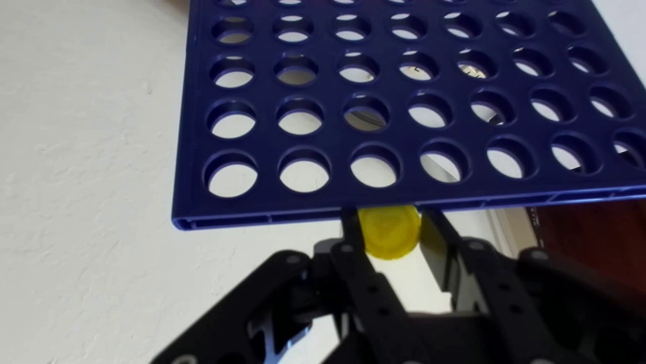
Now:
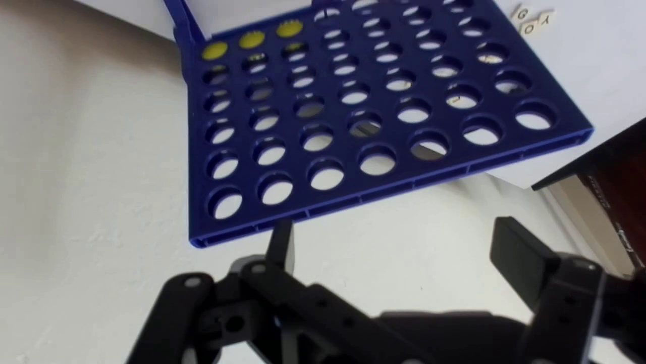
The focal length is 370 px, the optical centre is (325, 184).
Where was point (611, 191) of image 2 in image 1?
[542, 212]
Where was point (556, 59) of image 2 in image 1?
hidden
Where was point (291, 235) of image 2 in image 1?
moved
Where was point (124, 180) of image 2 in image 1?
[36, 104]
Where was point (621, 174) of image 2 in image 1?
hidden
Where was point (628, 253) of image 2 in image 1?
hidden
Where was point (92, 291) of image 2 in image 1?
out of view
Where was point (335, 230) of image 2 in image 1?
hidden
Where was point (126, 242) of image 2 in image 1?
[25, 193]
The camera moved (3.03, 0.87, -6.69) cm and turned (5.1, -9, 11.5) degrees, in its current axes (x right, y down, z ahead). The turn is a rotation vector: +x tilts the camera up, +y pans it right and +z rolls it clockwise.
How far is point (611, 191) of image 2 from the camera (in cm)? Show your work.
Match in image 1: (542, 212)
Lens distortion: small
Corrected for the turn = (542, 212) rotated by (-5.1, 9, -11.5) degrees = (635, 195)
Shift in x = 635 - 611 = 24 px
Pixels from centre = 635 - 325 = 310 px
Depth = (focal length * move right - pixels from centre * move ahead) / shift = (370 * 3.03 - 310 * (-6.69)) / 24 = (1121.1 - (-2073.9)) / 24 = 3195 / 24 = 133.1 cm
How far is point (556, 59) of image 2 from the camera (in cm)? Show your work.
Match in image 1: hidden, so can't triangulate
Estimated depth ~ 50.9 cm
